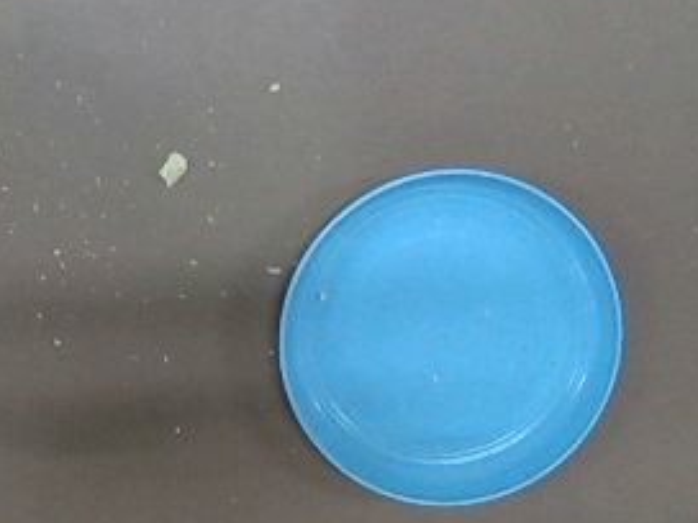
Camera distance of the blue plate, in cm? 58.6 cm
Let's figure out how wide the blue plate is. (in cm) 19.6 cm
